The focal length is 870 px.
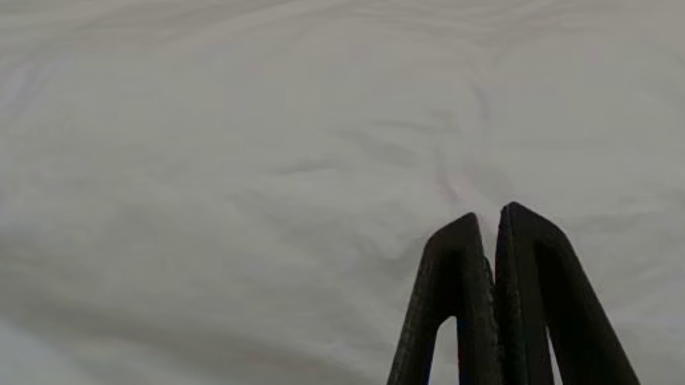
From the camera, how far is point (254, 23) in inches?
23.23

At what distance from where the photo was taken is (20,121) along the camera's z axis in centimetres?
53.4

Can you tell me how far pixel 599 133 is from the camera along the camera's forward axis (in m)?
0.469

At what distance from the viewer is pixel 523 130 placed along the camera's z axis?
0.476 m

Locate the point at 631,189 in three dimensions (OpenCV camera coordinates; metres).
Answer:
(0.152, -0.002, 0.445)

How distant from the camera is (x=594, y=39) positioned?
20.66 inches

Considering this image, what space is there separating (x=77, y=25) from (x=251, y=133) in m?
0.214

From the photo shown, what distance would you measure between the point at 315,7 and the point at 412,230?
0.217m

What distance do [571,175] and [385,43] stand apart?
0.514ft

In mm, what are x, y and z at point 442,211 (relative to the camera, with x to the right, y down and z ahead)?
(54, 10, 457)

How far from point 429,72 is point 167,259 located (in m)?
0.186

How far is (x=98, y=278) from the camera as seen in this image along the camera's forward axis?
492 millimetres

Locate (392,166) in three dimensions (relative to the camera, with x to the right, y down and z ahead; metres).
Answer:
(0.029, -0.014, 0.478)

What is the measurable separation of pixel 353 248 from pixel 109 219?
0.139 m

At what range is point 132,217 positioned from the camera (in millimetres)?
490

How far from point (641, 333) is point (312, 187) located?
19.0 centimetres

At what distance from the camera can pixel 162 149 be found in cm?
50.6

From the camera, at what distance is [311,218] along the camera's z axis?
470 mm
